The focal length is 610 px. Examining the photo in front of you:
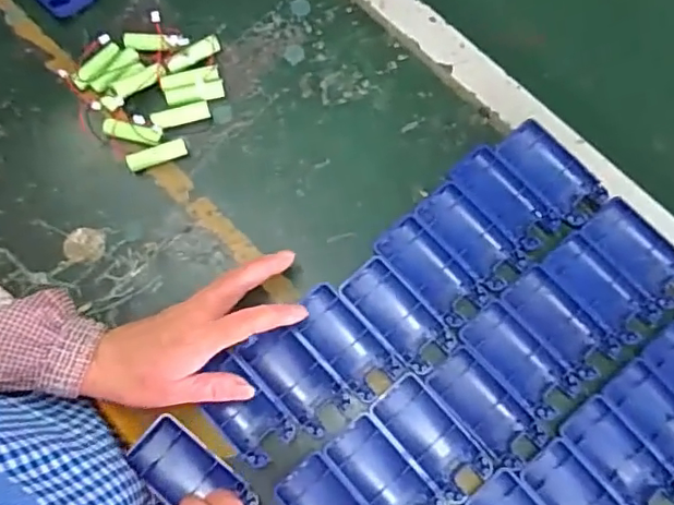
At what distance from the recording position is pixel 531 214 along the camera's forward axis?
50.7 cm

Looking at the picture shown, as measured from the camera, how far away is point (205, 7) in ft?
1.84

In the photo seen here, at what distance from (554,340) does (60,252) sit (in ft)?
1.33

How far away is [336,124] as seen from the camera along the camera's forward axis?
1.753 feet

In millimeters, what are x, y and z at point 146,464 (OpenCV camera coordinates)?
(-136, 151, 432)

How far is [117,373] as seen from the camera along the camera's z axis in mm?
418

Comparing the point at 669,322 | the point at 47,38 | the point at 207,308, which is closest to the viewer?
the point at 207,308

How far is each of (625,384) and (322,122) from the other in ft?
1.08

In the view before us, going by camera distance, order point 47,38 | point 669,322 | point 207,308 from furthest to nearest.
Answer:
point 47,38 > point 669,322 > point 207,308

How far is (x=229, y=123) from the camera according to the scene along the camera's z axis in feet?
1.74

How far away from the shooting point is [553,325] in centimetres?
48.2

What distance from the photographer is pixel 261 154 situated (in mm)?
524

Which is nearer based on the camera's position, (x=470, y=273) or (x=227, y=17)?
(x=470, y=273)

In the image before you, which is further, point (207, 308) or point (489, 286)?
point (489, 286)

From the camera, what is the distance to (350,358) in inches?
18.59

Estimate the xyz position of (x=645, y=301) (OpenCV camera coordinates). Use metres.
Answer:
(0.247, 0.039, 0.484)

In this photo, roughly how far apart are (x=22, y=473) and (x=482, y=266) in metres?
0.35

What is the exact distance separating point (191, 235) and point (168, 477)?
189mm

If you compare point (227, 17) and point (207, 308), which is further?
point (227, 17)

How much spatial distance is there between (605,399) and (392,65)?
0.33 meters

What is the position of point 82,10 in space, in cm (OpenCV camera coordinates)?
(-22.9, -21.8, 55.0)

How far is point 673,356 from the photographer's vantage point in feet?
1.55

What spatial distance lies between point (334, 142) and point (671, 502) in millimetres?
386
